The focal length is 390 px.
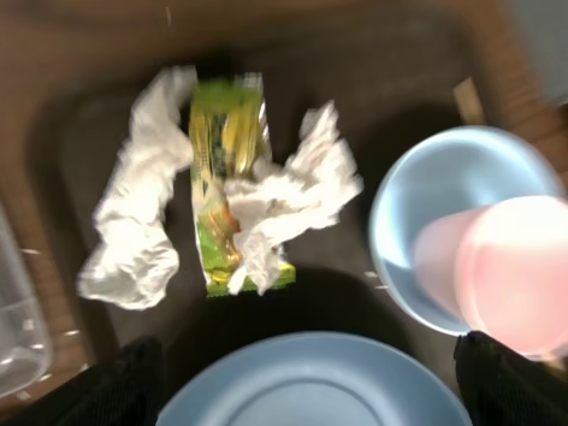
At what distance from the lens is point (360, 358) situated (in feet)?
0.755

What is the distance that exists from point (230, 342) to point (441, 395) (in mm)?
132

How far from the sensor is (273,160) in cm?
26.1

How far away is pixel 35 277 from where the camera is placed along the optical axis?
0.797 ft

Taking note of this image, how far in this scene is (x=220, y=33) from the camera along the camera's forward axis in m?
0.263

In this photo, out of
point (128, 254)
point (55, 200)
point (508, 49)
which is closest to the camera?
point (128, 254)

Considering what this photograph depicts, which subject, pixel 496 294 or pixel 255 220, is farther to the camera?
pixel 255 220

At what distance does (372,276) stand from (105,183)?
0.183 m

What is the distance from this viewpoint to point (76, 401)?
6.4 cm

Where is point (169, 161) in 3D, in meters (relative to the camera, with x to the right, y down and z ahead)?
(-0.064, -0.029, 0.225)

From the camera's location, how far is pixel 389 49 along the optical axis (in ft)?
0.885

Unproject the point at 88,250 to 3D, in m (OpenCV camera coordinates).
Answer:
(-0.120, 0.023, 0.249)

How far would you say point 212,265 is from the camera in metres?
0.239

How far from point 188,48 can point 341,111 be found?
0.109 meters

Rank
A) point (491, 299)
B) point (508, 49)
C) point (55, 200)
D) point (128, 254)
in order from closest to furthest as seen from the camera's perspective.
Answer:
point (491, 299), point (128, 254), point (55, 200), point (508, 49)

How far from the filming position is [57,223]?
24.6 centimetres

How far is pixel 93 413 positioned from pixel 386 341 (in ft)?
0.740

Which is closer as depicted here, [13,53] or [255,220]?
[255,220]

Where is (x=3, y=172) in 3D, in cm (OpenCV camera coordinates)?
(-17.2, -2.5, 24.9)

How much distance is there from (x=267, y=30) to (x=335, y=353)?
214 millimetres

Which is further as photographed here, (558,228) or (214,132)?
(214,132)

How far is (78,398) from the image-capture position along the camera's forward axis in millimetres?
65

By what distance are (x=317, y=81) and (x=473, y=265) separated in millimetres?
159
